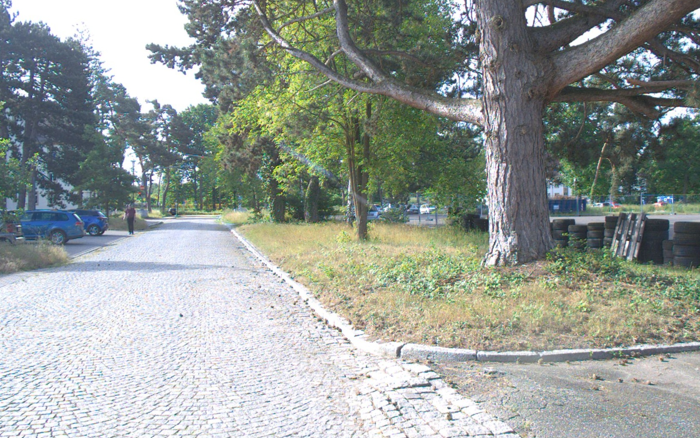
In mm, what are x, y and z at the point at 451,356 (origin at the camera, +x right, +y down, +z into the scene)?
(989, 1277, 6629)

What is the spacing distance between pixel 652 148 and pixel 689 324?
9.59 meters

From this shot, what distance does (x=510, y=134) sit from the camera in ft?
33.9

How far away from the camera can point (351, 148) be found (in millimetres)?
21923

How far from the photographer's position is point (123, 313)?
9.99m

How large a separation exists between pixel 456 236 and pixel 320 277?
9603mm

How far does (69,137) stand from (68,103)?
11.2 ft

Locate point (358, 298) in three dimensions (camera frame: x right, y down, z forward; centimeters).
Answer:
(13, 111, 995)

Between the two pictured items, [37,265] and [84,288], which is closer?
[84,288]

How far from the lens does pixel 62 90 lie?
55998 millimetres

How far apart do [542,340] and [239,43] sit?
403 inches

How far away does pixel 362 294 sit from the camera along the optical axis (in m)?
10.3

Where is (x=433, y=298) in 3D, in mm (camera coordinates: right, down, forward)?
(1070, 980, 8769)

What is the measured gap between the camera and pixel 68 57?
56909 millimetres

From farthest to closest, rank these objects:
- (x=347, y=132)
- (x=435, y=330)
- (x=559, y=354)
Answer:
(x=347, y=132)
(x=435, y=330)
(x=559, y=354)

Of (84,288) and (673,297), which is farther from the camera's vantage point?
(84,288)

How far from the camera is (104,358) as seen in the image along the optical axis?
23.1ft

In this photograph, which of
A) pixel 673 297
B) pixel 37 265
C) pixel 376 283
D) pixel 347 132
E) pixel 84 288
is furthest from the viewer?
pixel 347 132

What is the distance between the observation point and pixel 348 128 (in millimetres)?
21930

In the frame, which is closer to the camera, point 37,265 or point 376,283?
point 376,283

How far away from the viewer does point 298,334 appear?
8.21 m

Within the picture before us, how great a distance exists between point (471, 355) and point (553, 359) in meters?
0.77

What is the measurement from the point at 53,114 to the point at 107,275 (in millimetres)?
44615
